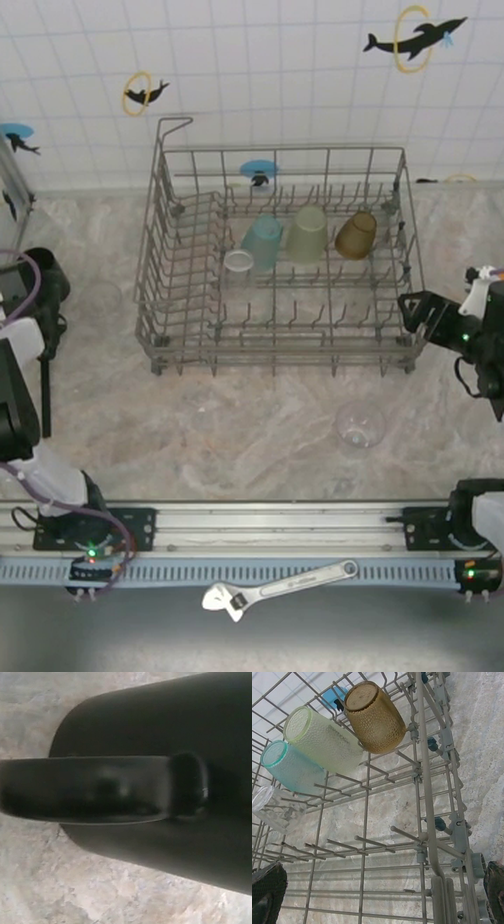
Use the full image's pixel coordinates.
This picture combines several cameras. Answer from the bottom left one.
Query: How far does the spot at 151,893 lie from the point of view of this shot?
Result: about 21.7 centimeters
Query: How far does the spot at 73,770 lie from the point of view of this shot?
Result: about 8.9 centimeters
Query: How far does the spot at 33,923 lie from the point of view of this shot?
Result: about 16.1 centimeters
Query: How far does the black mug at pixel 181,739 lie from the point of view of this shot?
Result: about 11.1 centimeters
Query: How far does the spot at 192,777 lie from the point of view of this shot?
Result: about 10.1 centimeters
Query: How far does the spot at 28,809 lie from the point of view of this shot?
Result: about 9.5 centimeters
